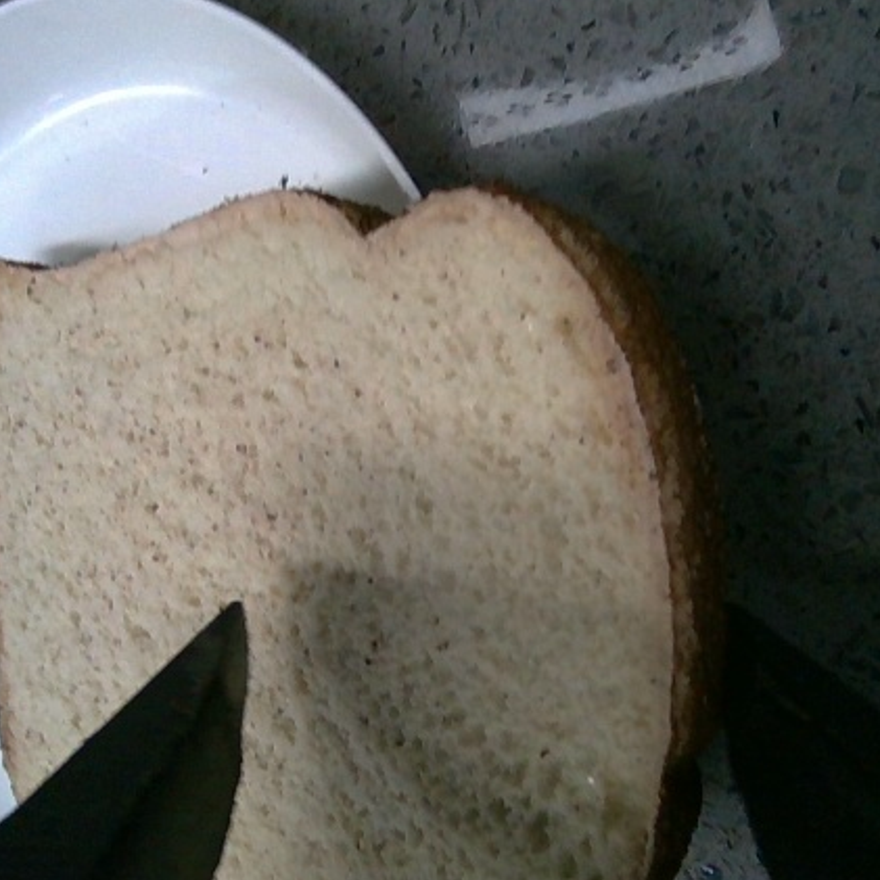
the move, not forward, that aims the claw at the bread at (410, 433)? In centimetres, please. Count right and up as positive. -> [-0.6, 2.2]
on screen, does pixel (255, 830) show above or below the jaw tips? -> below
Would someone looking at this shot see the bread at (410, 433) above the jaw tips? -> yes
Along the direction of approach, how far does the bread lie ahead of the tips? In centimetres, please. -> 0.8
